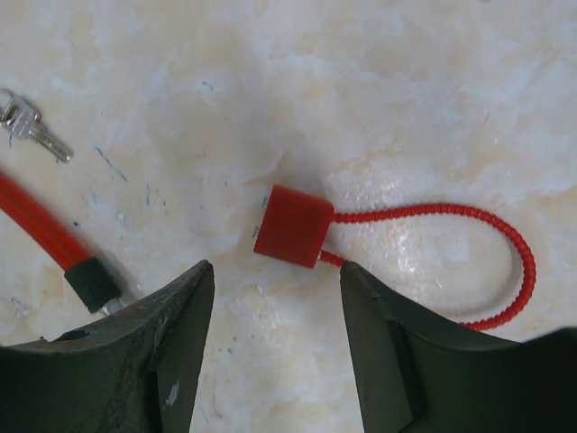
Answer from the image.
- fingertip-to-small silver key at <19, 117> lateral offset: 137 millimeters to the left
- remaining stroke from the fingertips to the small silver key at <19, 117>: 79 millimeters
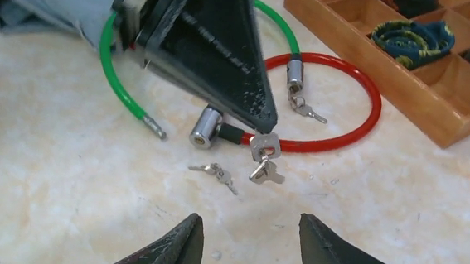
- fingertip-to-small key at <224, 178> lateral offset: 35 millimeters to the left
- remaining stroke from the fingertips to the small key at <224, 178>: 135 millimeters
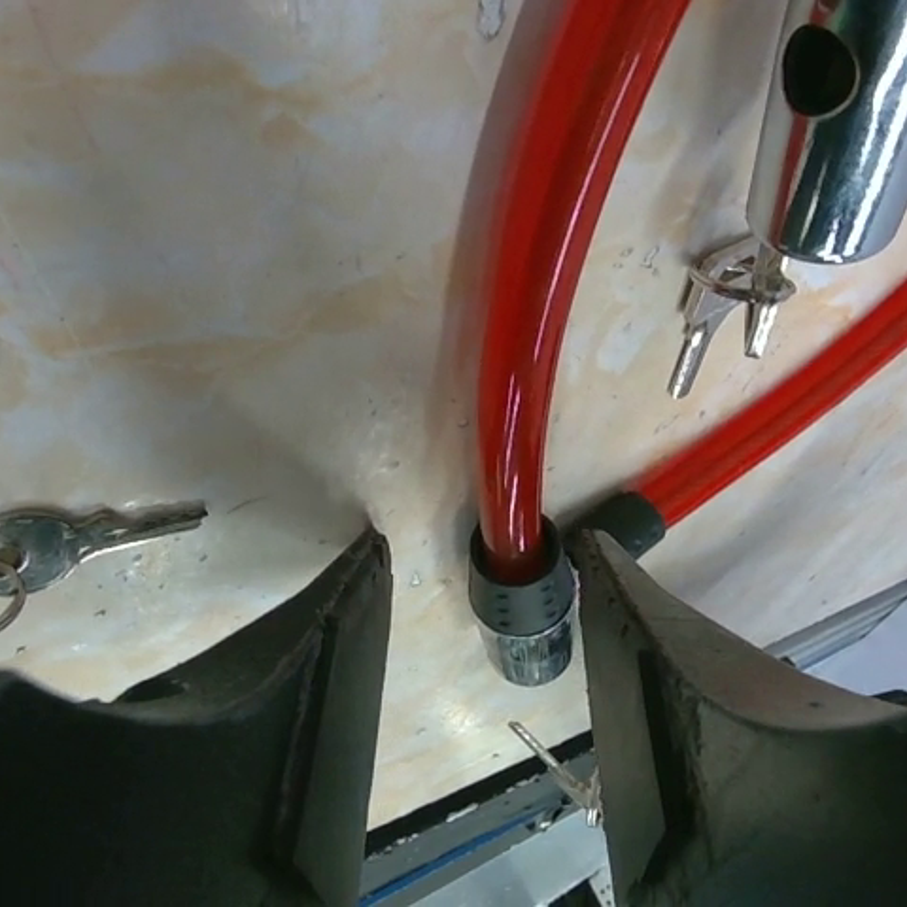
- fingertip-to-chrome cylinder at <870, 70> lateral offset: 44 millimeters to the right
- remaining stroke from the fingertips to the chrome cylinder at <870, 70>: 8 millimeters
